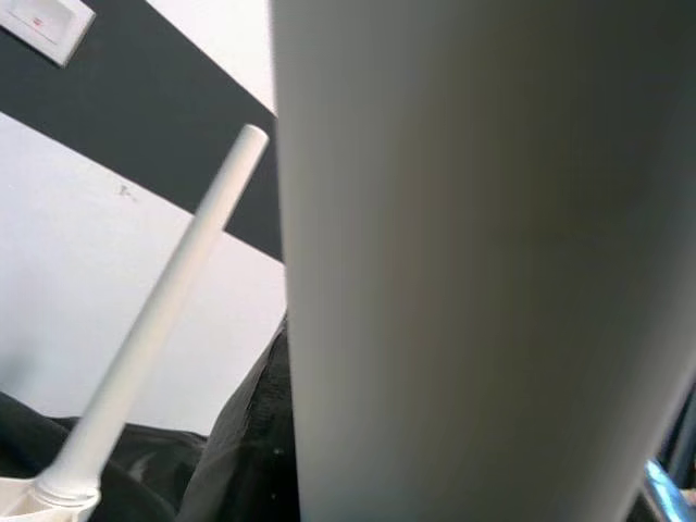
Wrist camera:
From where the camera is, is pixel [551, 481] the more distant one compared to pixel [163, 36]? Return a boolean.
False
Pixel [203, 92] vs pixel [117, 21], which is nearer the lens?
pixel [117, 21]
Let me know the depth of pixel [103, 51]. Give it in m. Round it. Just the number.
0.47
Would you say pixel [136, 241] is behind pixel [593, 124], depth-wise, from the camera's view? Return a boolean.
True
